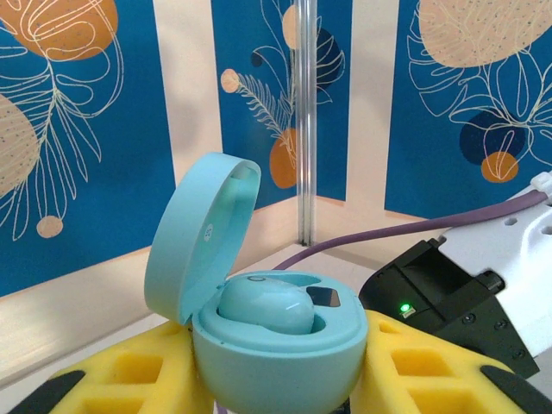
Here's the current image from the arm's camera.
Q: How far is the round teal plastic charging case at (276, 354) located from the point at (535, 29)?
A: 741 millimetres
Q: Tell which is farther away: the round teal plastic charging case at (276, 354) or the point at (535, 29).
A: the point at (535, 29)
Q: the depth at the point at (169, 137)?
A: 657 millimetres
